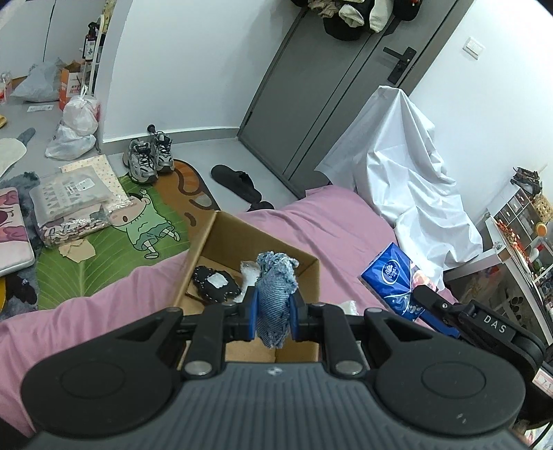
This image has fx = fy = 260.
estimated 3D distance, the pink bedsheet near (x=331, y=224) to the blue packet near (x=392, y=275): 13.1 in
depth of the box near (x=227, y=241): 12.5 in
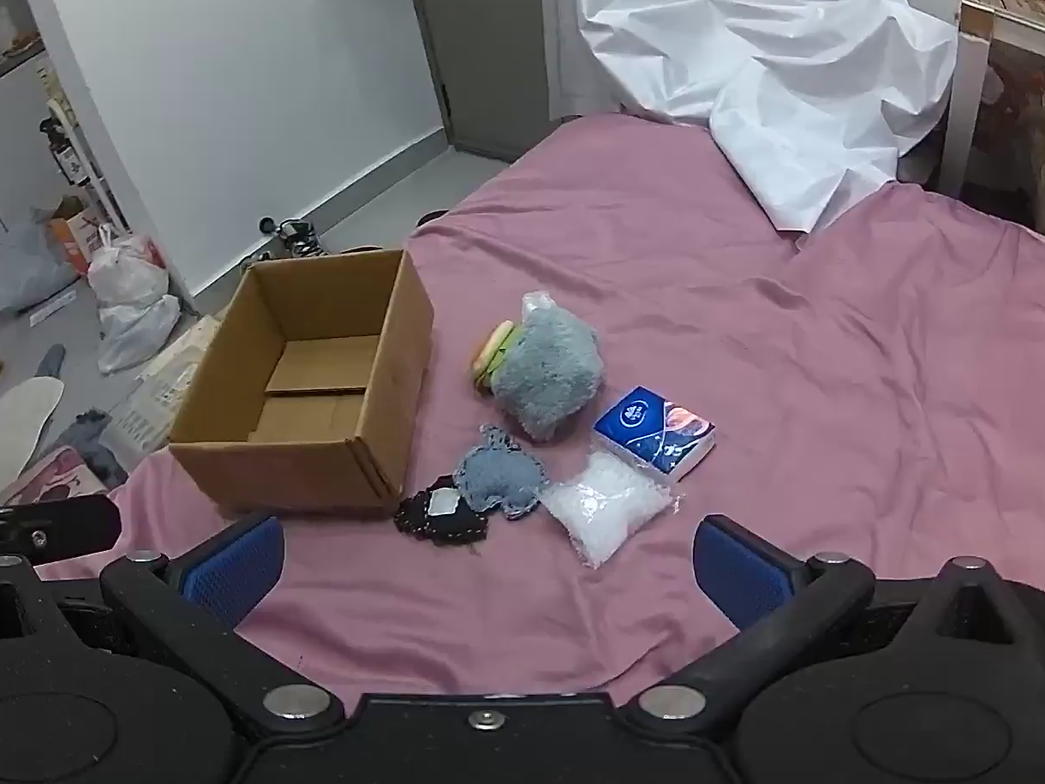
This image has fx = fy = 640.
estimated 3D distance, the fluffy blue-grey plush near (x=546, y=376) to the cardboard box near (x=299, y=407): 8.7 in
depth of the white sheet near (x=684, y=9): 29.1 in
